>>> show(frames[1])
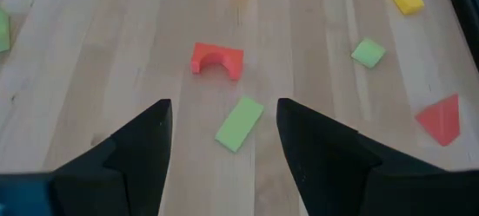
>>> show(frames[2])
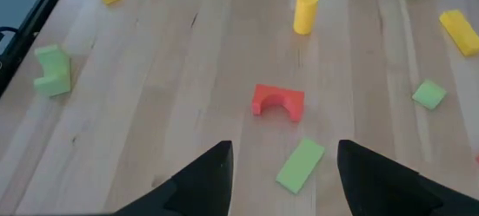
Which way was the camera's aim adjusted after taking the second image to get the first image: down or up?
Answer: down
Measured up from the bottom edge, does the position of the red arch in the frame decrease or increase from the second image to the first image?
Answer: increase
